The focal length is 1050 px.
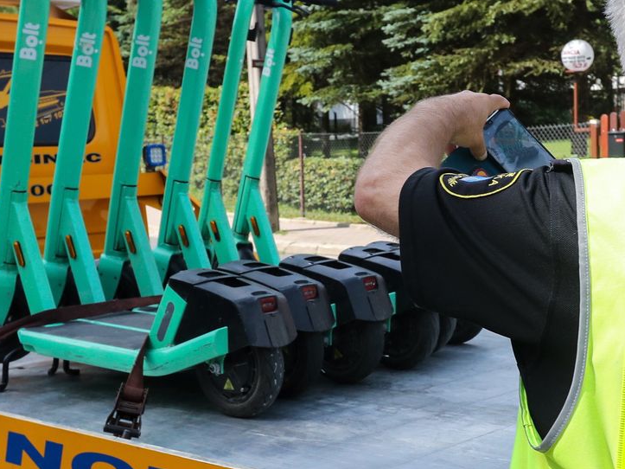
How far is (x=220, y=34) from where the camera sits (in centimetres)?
2894

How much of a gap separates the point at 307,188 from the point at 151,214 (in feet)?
27.0

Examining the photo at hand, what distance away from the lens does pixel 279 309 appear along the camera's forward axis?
2932 mm

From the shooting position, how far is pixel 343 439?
263cm

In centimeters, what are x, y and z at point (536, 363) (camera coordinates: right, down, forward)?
(29, 17, 136)

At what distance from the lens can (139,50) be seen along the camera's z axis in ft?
13.3

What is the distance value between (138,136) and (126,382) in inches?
58.8

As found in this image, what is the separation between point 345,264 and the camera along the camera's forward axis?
3.46 metres

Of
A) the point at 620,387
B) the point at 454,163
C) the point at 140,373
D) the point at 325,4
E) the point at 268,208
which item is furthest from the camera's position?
the point at 268,208

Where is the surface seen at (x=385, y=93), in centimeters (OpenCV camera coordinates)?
(156, -298, 2210)

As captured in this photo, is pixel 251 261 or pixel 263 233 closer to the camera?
pixel 251 261

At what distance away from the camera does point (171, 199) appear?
4.29m

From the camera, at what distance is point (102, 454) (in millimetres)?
2463

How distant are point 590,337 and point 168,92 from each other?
84.9 feet

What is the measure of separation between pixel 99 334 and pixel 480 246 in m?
2.22

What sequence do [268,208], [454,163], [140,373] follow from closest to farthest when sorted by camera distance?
[454,163]
[140,373]
[268,208]

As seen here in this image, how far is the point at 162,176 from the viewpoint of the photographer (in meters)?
5.88

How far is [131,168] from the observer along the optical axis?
4.14 meters

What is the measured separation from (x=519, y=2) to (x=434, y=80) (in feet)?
7.66

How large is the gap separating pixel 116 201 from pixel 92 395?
105 cm

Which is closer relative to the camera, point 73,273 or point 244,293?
point 244,293

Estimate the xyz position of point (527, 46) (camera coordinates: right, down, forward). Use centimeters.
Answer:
(405, -355, 1949)

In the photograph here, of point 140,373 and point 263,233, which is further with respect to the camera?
point 263,233
